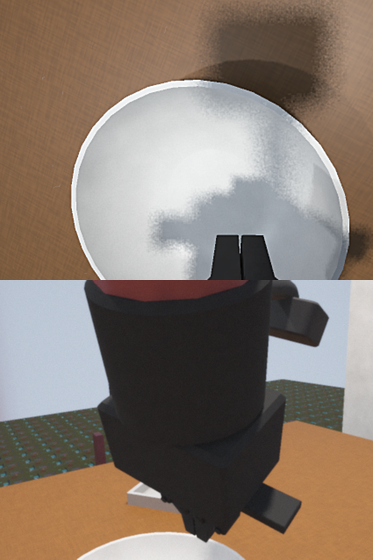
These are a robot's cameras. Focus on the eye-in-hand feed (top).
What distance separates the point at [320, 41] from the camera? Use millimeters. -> 191 mm
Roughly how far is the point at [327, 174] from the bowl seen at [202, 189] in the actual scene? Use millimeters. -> 86 mm
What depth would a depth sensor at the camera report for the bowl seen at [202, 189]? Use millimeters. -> 229 mm
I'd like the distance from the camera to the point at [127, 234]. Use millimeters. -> 237 mm
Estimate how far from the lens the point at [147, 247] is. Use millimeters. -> 240 mm
